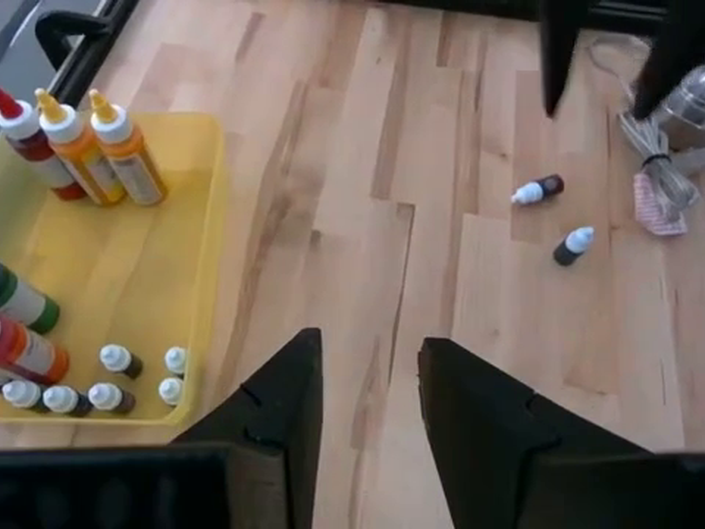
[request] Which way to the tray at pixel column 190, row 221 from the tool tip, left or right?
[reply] Left.
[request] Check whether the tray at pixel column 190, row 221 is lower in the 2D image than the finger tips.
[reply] No.
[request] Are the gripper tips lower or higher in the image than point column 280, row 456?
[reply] Higher.
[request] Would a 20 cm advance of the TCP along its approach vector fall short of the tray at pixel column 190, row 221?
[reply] Yes.
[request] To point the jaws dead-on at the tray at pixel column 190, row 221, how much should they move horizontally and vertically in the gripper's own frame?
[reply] 14.1 cm left and 5.1 cm down.
